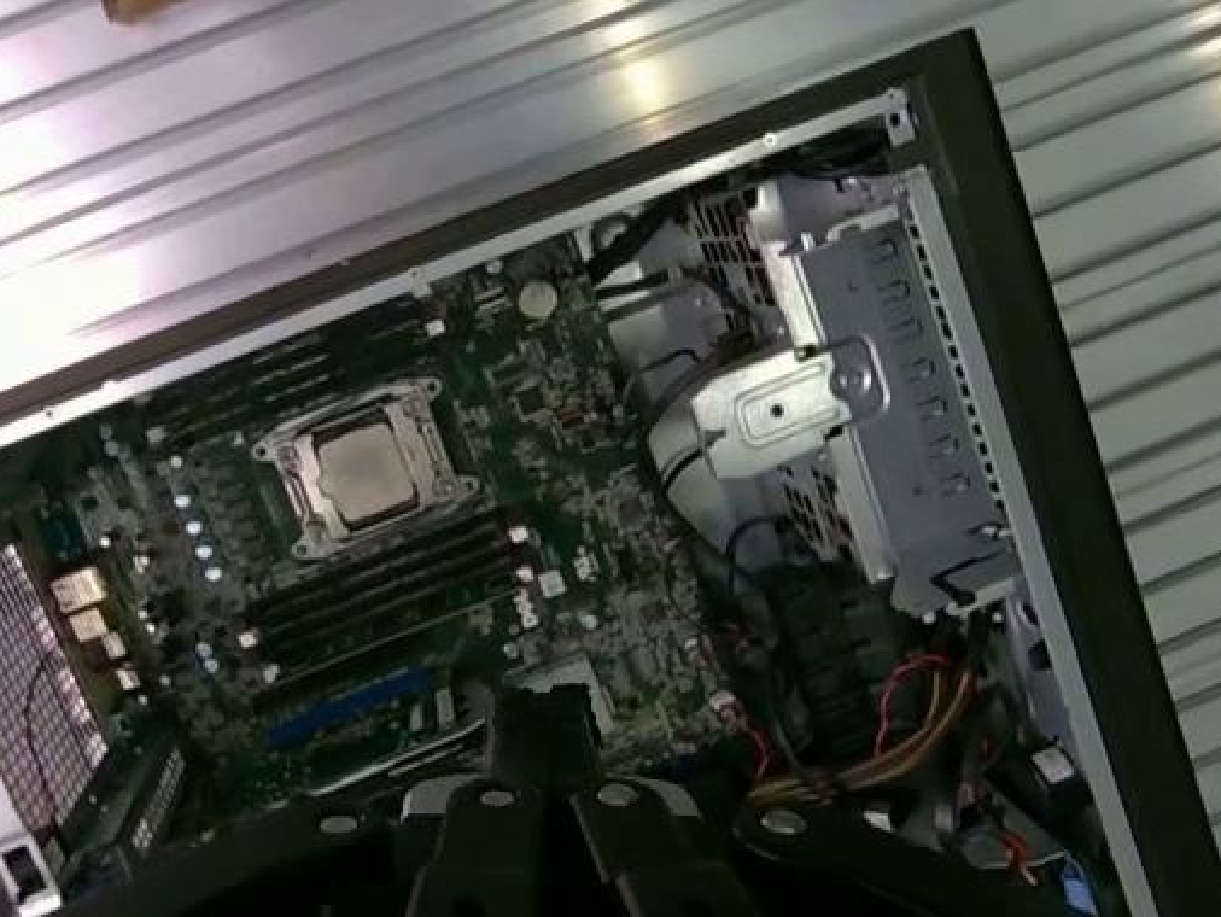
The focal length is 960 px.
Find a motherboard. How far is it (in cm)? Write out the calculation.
Position in the image: (396, 515)
Opposite edges: (120, 683), (658, 482)
Apparent span = sqrt((658 - 120)^2 + (683 - 482)^2) = 574 px
Actual span: about 29.7 cm
Distance from the camera = focal length * actual span / apparent span = 960 * 29.7 / 574 = 49.7 cm
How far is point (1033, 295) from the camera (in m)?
0.36
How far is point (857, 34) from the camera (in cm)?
52.1
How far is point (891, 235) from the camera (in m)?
0.43
